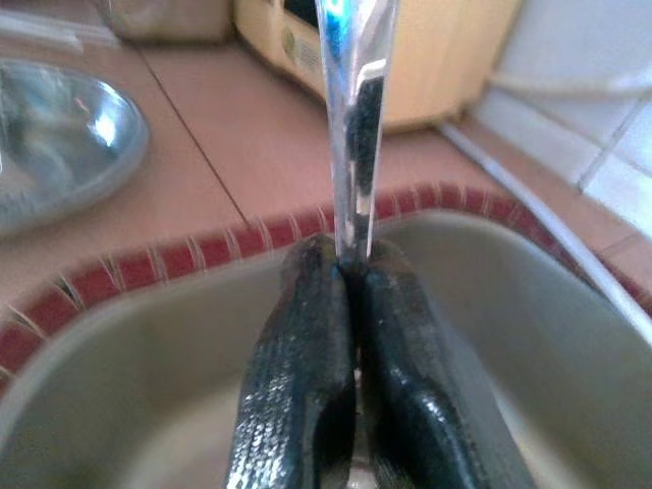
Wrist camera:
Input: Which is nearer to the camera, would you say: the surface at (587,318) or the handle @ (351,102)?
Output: the handle @ (351,102)
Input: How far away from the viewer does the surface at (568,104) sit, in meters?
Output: approx. 0.324 m
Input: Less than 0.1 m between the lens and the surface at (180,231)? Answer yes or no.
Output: no
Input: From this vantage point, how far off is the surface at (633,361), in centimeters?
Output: approx. 23.5 cm
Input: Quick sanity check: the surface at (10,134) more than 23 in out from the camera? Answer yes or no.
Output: no
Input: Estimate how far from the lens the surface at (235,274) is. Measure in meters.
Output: approx. 0.225 m
